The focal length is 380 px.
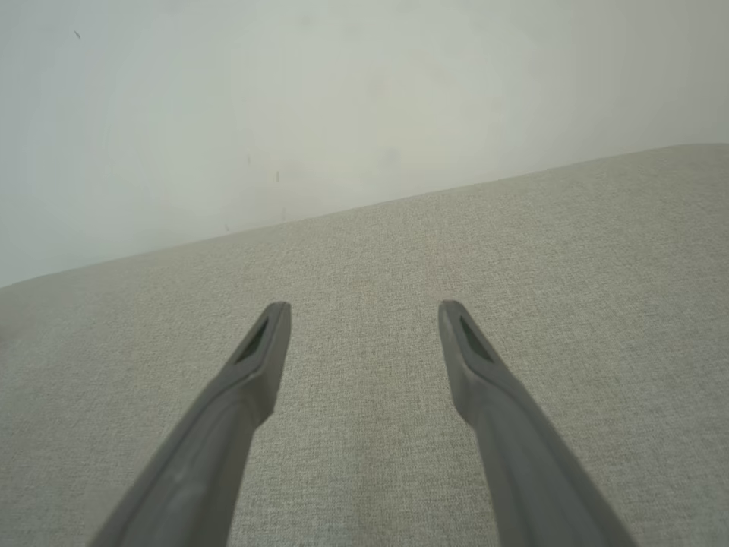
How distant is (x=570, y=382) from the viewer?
185 mm

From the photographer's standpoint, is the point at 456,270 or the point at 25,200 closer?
the point at 456,270

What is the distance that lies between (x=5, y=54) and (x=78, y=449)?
56.5 cm

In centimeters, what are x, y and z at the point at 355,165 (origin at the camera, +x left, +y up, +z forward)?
(1.2, 16.0, 55.6)

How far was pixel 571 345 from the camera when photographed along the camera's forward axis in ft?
0.657

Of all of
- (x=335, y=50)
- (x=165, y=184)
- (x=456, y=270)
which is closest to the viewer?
(x=456, y=270)

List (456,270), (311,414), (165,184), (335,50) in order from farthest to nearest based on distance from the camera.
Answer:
(165,184), (335,50), (456,270), (311,414)

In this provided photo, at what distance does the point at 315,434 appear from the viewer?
0.195 metres

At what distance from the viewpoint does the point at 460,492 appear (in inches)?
6.33

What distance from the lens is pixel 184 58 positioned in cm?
48.1

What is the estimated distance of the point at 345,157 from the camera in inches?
21.65

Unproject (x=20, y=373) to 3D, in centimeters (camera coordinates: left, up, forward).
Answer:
(27.6, -8.0, 29.9)

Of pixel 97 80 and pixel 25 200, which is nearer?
pixel 97 80

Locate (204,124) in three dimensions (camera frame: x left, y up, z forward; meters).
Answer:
(0.225, 0.210, 0.532)

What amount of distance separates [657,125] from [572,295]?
0.444 metres

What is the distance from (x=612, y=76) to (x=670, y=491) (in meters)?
0.511

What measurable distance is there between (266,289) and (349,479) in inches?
6.75

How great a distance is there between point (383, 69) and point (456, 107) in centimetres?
10.9

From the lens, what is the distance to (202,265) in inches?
14.79

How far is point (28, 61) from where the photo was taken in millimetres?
488

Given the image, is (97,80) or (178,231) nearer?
(97,80)

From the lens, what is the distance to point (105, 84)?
50.3 centimetres

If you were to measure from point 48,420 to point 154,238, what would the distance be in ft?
1.499
